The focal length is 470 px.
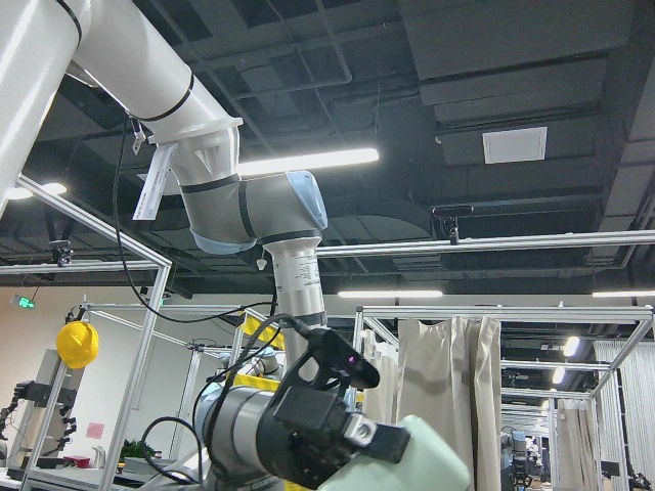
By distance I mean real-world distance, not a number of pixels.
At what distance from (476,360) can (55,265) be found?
1.894 meters

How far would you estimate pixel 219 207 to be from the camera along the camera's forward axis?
860 mm

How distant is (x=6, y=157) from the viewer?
51.2cm

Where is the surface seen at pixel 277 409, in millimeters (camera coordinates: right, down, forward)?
(-44, 145, 413)

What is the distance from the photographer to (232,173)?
878mm

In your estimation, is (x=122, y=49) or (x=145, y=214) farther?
(x=145, y=214)

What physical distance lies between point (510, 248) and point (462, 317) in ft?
2.064

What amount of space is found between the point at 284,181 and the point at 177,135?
195mm

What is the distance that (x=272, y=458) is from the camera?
424mm

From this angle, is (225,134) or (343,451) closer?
(343,451)

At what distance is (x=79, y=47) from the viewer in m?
0.637

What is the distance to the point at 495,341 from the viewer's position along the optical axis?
6.259 feet

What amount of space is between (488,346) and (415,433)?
168.0cm

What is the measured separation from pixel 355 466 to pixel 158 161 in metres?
0.634

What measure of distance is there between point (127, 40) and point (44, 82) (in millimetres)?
161

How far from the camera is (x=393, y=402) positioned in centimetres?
222.3

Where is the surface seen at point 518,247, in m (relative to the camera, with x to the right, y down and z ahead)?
(0.570, 0.009, 1.424)

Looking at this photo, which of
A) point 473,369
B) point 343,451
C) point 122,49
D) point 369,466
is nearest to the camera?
point 369,466

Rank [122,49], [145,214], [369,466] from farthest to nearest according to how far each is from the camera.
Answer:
[145,214]
[122,49]
[369,466]

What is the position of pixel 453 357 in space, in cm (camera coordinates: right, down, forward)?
(50.5, 45.8, 190.9)

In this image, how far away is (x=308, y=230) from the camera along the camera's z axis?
0.837 metres

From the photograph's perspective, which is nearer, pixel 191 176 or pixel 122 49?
pixel 122 49

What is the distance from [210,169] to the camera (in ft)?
2.765
